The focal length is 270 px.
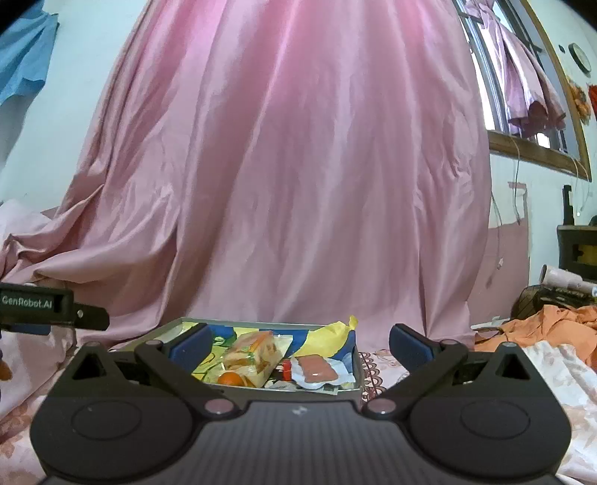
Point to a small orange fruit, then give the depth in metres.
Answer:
(230, 379), 0.293 metres

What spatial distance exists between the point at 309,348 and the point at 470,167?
1.780 ft

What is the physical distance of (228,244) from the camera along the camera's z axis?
603 mm

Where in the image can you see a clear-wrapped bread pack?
(254, 358)

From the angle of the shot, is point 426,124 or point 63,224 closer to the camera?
point 63,224

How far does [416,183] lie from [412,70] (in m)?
0.346

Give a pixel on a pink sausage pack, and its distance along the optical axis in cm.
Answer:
(317,371), 28.4 cm

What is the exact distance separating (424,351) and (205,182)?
0.502 meters

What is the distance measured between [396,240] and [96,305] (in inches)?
26.20

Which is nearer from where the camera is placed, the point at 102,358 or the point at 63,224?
the point at 102,358

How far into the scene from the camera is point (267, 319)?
0.571m

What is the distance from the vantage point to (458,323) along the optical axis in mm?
612

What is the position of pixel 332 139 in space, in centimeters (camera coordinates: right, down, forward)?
(6.4, -24.4, 52.4)

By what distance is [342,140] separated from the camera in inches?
20.52

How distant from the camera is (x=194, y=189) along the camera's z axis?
47.7 centimetres

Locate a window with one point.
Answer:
[487, 68]

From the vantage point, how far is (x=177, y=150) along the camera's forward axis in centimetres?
56.1

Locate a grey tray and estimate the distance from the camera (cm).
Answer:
(351, 388), 26.6 cm

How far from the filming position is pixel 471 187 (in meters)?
0.543

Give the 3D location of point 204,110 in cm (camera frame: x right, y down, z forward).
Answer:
(-19.1, -29.4, 46.5)

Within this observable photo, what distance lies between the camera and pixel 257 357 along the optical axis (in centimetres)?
32.8

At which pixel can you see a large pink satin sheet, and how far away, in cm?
(299, 168), 55.5 cm

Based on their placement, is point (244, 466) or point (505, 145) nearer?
point (244, 466)
